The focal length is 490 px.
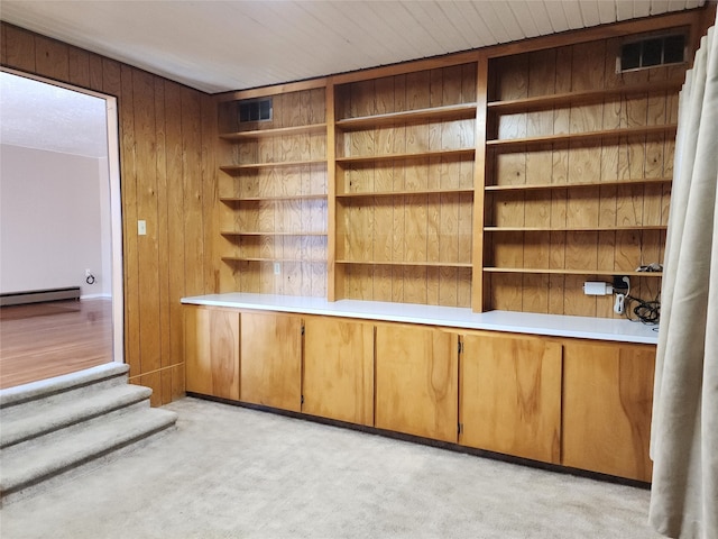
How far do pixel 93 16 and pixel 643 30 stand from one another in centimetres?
301

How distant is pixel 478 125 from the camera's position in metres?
3.11

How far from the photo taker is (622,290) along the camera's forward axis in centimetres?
295

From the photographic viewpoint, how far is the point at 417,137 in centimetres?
357

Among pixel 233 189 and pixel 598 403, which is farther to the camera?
pixel 233 189

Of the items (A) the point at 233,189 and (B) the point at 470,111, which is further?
(A) the point at 233,189

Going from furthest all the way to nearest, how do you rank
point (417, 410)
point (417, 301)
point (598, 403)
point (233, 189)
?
point (233, 189) → point (417, 301) → point (417, 410) → point (598, 403)

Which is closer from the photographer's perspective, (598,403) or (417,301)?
(598,403)

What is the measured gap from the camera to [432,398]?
3.01 meters

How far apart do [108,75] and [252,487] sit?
9.19 ft

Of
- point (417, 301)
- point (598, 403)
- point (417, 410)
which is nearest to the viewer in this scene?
point (598, 403)

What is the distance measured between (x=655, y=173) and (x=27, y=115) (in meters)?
5.83

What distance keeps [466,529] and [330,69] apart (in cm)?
296

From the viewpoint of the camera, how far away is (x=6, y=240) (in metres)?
7.01

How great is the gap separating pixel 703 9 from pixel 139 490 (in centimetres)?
379

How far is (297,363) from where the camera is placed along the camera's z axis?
3.46m

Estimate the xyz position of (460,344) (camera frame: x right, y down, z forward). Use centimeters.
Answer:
(60, 44, 292)

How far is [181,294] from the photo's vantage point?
3939 mm

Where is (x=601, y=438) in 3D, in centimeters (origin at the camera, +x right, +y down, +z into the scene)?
(128, 89, 259)

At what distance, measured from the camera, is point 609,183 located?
284cm

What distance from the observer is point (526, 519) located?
2.27 meters

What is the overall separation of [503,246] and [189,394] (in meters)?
2.71

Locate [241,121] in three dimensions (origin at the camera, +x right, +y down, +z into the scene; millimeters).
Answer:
(-1013, -1275, 4250)
